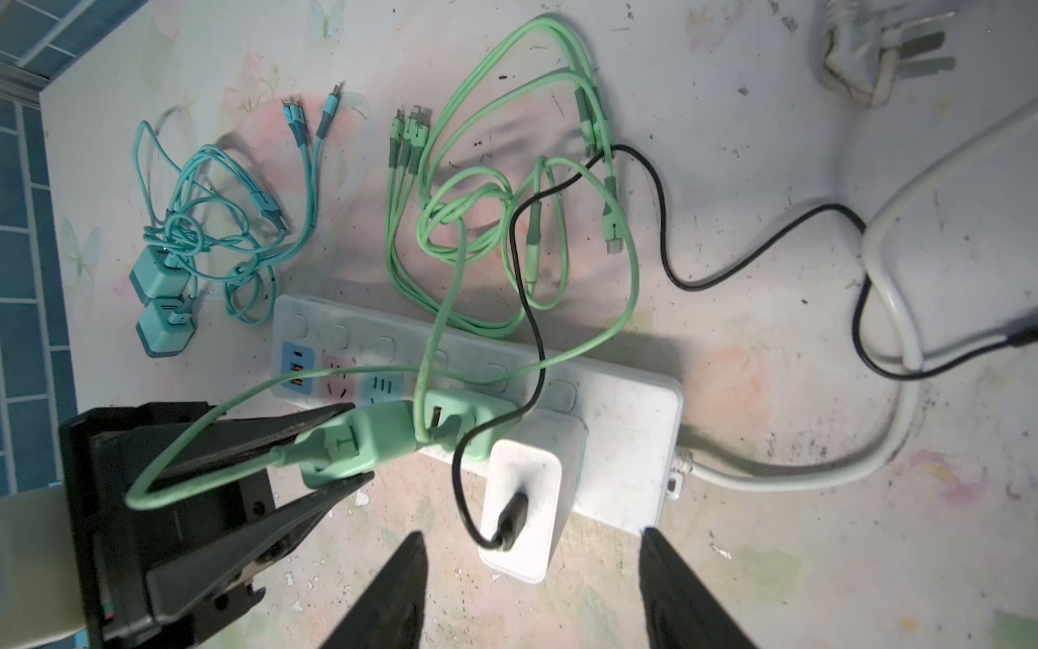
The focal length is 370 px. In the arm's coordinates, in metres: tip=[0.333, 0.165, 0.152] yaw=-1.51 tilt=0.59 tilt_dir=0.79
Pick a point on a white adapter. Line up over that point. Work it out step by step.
White adapter: at (538, 456)
Where the gripper would land: (607, 434)
Error right in the image ~ -0.016 m
Error up in the image ~ 0.005 m, after correcting for the viewing angle (in raw pixels, the point is below the landing spot)
Image right, in the arm's axes = (cos(yaw), sin(yaw)) = (cos(-1.51), sin(-1.51)) = (0.061, -0.998)
Image up, in the arm's axes = (-sin(yaw), cos(yaw)) = (0.998, 0.061)
Move = error right * image right + error up * image up = -0.016 * (0.061, -0.998) + 0.005 * (0.998, 0.061) = (0.004, 0.016) m
Target = tip + move = (0.333, 0.165) + (0.004, 0.016) = (0.337, 0.181) m
Distance to move = sqrt(0.004**2 + 0.016**2) = 0.016 m
Lined up before the move (within 0.02 m)? 0.016 < 0.02, so yes
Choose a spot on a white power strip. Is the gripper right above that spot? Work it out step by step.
White power strip: at (629, 404)
Where the gripper would land: (607, 434)
Error right in the image ~ 0.011 m
Error up in the image ~ 0.016 m
Image right, in the arm's axes = (cos(yaw), sin(yaw)) = (cos(-1.51), sin(-1.51)) = (0.061, -0.998)
Image up, in the arm's axes = (-sin(yaw), cos(yaw)) = (0.998, 0.061)
Move = error right * image right + error up * image up = 0.011 * (0.061, -0.998) + 0.016 * (0.998, 0.061) = (0.017, -0.010) m
Target = tip + move = (0.333, 0.165) + (0.017, -0.010) = (0.350, 0.155) m
Distance to move = sqrt(0.017**2 + (-0.010)**2) = 0.01972 m
Lined up (within 0.02 m)? 0.01972 < 0.02, so yes
